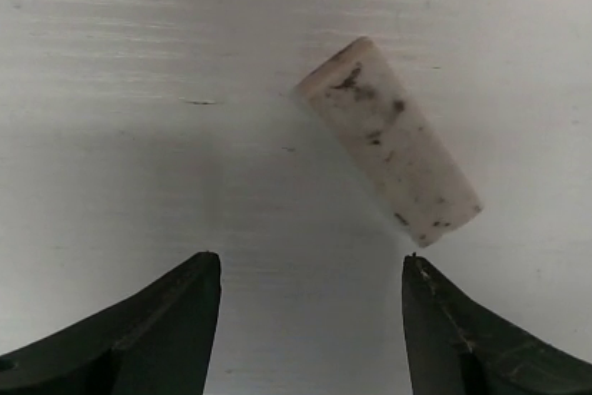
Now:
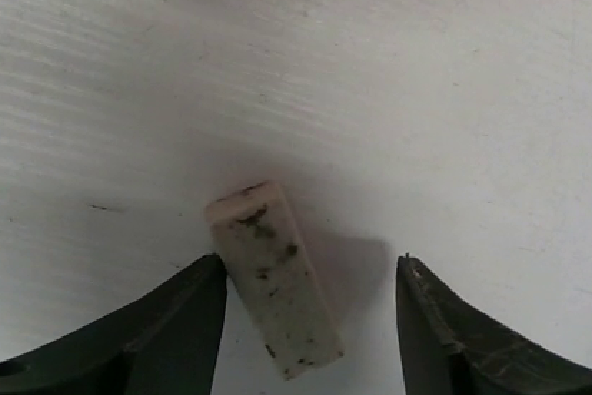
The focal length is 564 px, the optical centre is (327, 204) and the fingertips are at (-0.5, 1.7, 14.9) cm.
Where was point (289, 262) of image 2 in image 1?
[399, 120]
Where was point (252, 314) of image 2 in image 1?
[374, 182]
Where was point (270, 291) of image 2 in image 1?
[386, 155]
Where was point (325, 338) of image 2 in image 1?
[457, 195]
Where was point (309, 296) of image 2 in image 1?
[429, 153]
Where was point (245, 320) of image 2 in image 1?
[369, 191]
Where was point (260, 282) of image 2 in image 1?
[373, 148]
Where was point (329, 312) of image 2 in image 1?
[457, 166]
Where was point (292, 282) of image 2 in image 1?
[407, 141]
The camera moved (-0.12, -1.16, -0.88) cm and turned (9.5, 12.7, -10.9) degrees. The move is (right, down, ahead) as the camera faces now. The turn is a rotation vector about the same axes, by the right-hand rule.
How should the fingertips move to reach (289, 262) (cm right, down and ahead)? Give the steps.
Match in image 1: (399, 120)
Lens distortion: small
Corrected for the turn = (399, 120) rotated by (-9.5, -12.7, 10.9) degrees = (279, 217)
Shift in y = 217 - 262 = -45 px
Pixels from centre = 217 - 204 = 13 px
Depth = (focal length * move down - pixels from centre * move ahead) / shift = (564 * (-1.16) - 13 * (-0.88)) / (-45) = (-654.24 - (-11.44)) / (-45) = -642.8 / (-45) = 14.3 cm
Right of the camera = (x - centre x) * depth / focal length = (289 - 327) * 14.3 / 564 = -1.0 cm
Down from the camera = (y - centre y) * depth / focal length = (262 - 204) * 14.3 / 564 = 1.5 cm
From the fingertips = (right, down, depth) - fingertips = (-1.0, 1.5, 14.3) - (-0.5, 1.7, 14.9) = (-0.5, -0.2, -0.6) cm
Would the fingertips close on that exact spot? yes
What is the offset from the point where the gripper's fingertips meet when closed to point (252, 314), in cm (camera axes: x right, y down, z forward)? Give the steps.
Match in image 1: (374, 182)
Lens distortion: small
Corrected for the turn = (374, 182) rotated by (-9.5, -12.7, 10.9) degrees = (243, 273)
Shift in y = 273 - 314 = -41 px
Pixels from centre = 273 - 204 = 69 px
Depth = (focal length * move down - pixels from centre * move ahead) / shift = (564 * (-1.16) - 69 * (-0.88)) / (-41) = (-654.24 - (-60.72)) / (-41) = -593.52 / (-41) = 14.5 cm
Right of the camera = (x - centre x) * depth / focal length = (252 - 327) * 14.5 / 564 = -1.9 cm
Down from the camera = (y - centre y) * depth / focal length = (314 - 204) * 14.5 / 564 = 2.8 cm
From the fingertips = (right, down, depth) - fingertips = (-1.9, 2.8, 14.5) - (-0.5, 1.7, 14.9) = (-1.4, 1.1, -0.4) cm
Would the fingertips close on that exact spot? yes
